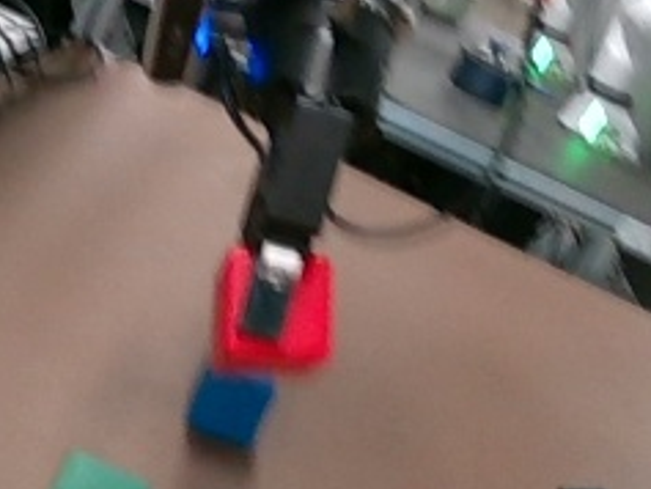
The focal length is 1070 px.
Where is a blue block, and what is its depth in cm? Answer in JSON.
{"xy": [232, 402], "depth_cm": 73.5}
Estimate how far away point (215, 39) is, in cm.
66.4
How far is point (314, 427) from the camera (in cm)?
81.7
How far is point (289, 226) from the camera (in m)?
0.59
